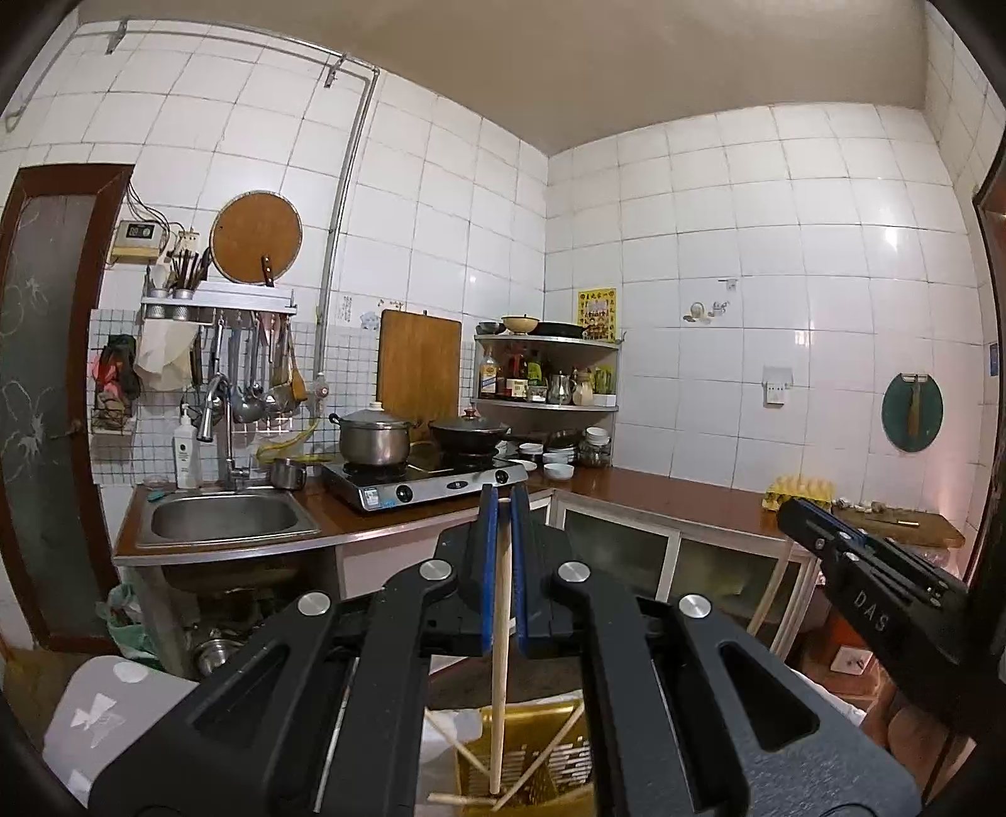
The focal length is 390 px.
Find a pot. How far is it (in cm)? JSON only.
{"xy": [371, 435], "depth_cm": 118.9}
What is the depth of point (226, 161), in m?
0.99
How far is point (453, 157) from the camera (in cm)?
178.0
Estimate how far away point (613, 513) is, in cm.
136.6
